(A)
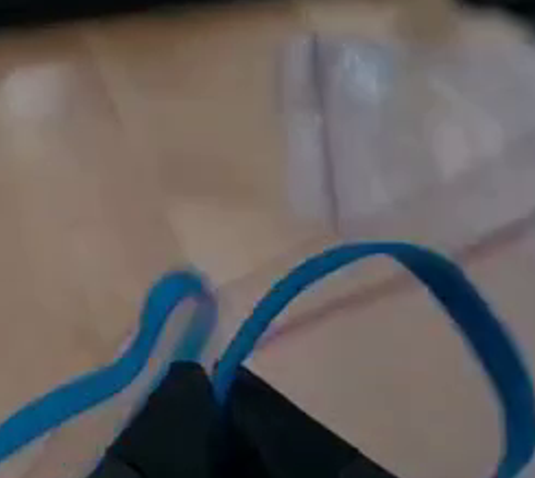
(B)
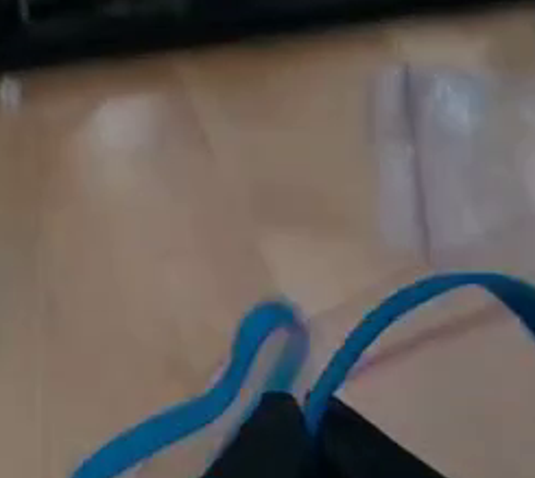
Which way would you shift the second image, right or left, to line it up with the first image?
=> left
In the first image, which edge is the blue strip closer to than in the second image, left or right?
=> left
